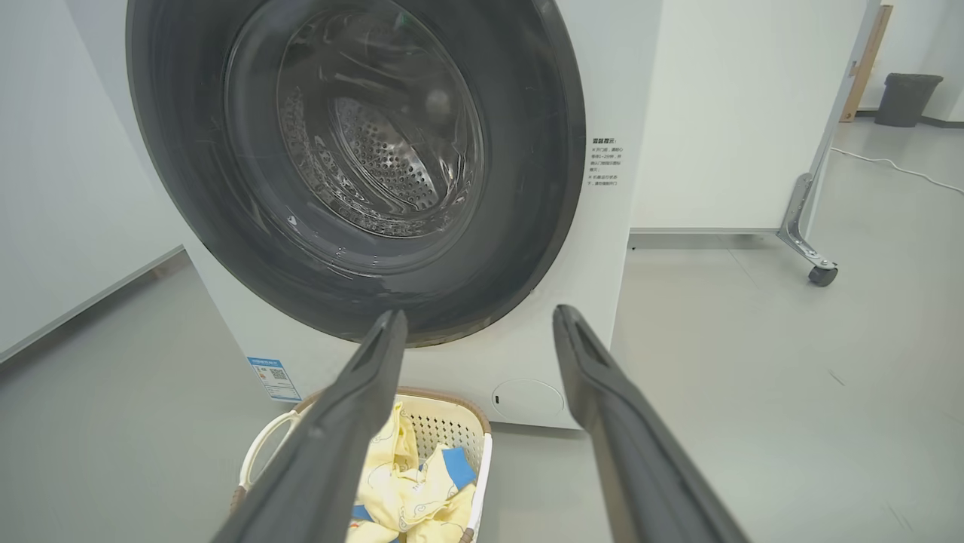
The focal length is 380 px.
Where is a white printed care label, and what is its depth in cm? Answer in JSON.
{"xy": [604, 164], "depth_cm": 37.0}
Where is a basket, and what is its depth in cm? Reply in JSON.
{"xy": [449, 423], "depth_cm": 54.4}
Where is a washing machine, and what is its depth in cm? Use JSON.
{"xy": [386, 142], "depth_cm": 43.7}
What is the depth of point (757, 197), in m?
1.01
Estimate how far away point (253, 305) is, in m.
0.56
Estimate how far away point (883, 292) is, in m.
0.86
